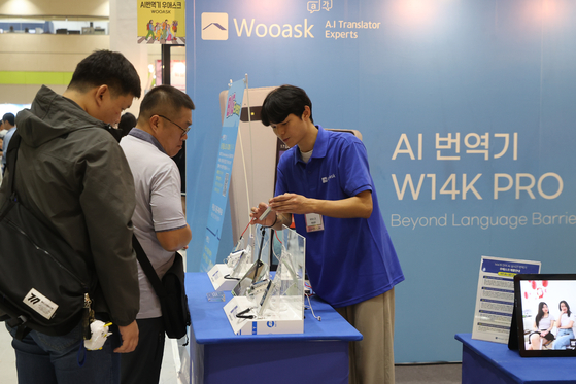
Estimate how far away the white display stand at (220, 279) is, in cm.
227.7
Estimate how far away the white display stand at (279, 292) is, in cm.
172.9
